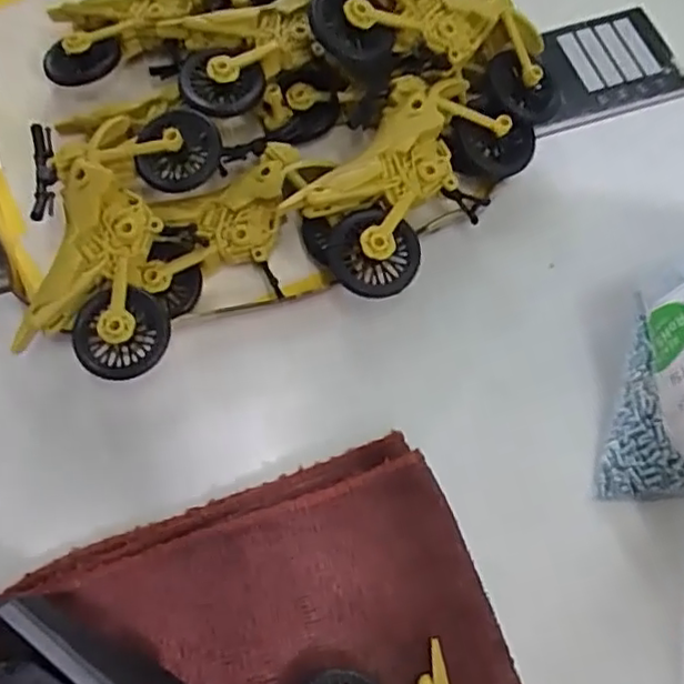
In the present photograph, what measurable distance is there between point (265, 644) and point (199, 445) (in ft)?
0.266

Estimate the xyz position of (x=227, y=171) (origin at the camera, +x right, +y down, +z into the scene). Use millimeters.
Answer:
(-53, -78, 311)

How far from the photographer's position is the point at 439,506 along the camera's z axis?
0.262 metres

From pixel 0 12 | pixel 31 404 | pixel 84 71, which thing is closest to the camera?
pixel 31 404

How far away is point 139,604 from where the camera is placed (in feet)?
0.834

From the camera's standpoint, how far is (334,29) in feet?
0.951

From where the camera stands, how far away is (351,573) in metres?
0.258

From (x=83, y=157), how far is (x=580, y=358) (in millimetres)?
227

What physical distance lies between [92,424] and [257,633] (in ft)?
0.355

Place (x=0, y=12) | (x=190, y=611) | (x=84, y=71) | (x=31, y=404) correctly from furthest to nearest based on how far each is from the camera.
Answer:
(x=0, y=12)
(x=84, y=71)
(x=31, y=404)
(x=190, y=611)

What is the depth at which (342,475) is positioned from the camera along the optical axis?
10.61 inches

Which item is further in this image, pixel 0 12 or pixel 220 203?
pixel 0 12

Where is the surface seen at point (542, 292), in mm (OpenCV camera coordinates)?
(91, -22, 308)

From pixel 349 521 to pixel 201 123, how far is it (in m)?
0.179

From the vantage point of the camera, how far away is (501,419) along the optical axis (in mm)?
286

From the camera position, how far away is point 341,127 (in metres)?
0.333

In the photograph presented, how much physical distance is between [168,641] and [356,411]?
11.2cm

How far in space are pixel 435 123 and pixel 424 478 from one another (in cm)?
15.0

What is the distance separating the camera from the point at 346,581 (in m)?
0.258

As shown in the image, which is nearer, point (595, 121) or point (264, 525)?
point (264, 525)

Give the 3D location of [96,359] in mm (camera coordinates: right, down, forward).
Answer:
(-98, 7, 270)

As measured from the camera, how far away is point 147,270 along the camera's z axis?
286 millimetres

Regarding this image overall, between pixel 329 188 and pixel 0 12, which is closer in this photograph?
pixel 329 188
